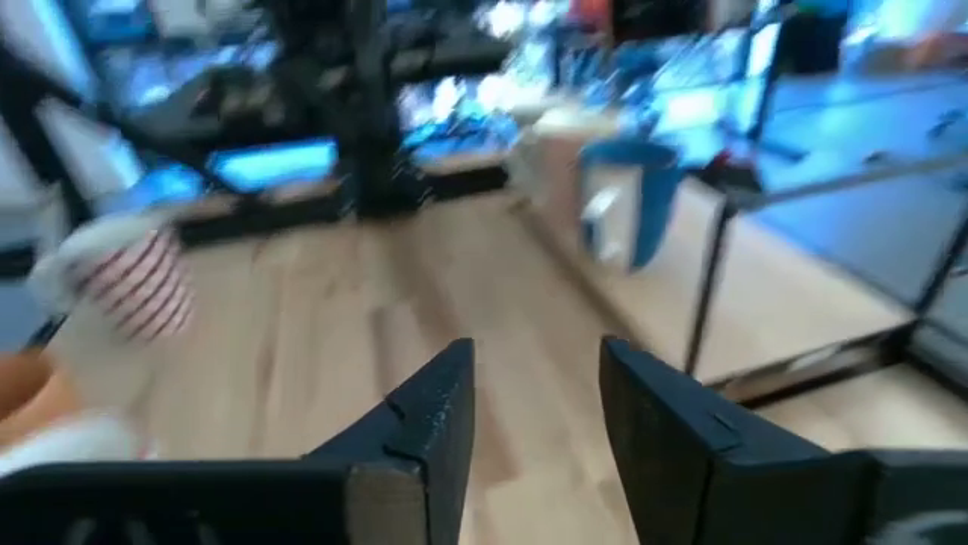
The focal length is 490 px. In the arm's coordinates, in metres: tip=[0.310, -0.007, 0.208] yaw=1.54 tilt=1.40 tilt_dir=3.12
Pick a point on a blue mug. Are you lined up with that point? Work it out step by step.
Blue mug: pixel (629, 167)
Going straight down, the gripper lands: below the picture
Error right in the picture ≈ 0.091 m
Error up in the picture ≈ 0.290 m
Picture right, in the arm's axes = (cos(yaw), sin(yaw)) = (cos(1.54), sin(1.54)) = (0.031, 1.000)
Picture up, in the arm's axes = (-sin(yaw), cos(yaw)) = (-1.000, 0.031)
Move = error right × picture right + error up × picture up = 0.091 × (0.031, 1.000) + 0.290 × (-1.000, 0.031) = (-0.287, 0.100) m
Goal = tip + move = (0.310, -0.007) + (-0.287, 0.100) = (0.023, 0.093) m
Length of the move = √((-0.287)² + 0.100²) = 0.304 m
Lined up (within 0.02 m)? 0.304 ≥ 0.02, so no
